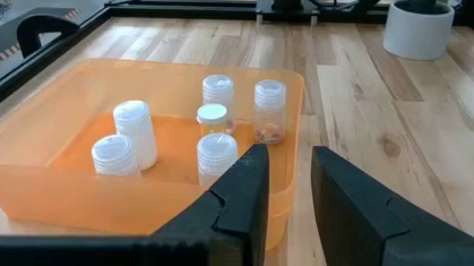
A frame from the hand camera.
1. Am I, at my fingertips, closer than 60 centimeters to the small whitish pill bottle near x=269, y=103?
Yes
